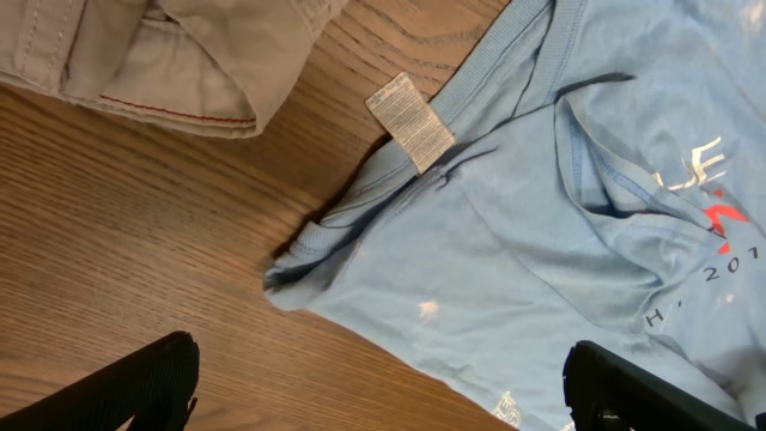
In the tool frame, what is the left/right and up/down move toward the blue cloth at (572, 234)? 0.124m to the right, then 0.049m down
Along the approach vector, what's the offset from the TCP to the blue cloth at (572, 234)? 0.152m
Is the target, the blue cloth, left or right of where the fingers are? Right
